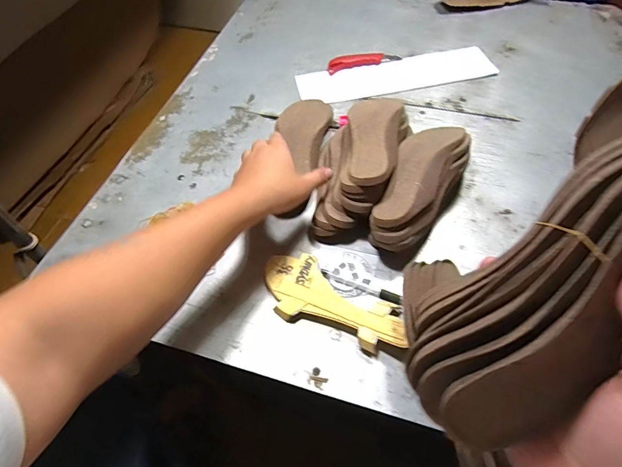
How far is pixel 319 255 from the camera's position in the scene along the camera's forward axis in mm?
570

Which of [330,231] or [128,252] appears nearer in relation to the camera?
[128,252]

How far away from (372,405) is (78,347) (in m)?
0.315

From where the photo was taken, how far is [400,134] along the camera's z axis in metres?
0.616

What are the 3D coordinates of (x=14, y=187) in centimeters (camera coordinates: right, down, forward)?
(-90.6, -14.2, 119.0)

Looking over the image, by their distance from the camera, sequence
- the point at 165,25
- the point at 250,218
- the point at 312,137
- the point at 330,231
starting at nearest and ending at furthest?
1. the point at 250,218
2. the point at 330,231
3. the point at 312,137
4. the point at 165,25

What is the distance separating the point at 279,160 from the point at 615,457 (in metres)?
0.430

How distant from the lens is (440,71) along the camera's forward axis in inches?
31.55

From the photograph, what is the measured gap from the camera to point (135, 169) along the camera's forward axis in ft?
2.278

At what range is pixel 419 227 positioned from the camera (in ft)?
1.747

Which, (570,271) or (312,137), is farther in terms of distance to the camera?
(312,137)

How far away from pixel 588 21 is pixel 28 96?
57.84 inches

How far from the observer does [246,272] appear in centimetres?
56.2

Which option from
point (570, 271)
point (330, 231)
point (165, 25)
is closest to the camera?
point (570, 271)

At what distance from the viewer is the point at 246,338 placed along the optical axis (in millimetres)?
511

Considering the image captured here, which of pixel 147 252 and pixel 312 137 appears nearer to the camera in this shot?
pixel 147 252

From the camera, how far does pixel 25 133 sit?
1176 mm

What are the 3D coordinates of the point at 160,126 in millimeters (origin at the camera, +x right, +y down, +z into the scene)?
(-292, -207, 755)

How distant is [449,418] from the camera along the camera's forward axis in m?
0.232

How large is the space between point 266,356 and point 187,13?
1.716 m

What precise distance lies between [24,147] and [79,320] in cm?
117.0

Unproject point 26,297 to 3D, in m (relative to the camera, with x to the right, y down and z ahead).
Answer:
(-0.211, 0.047, 0.290)

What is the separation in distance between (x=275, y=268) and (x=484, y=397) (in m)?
0.359
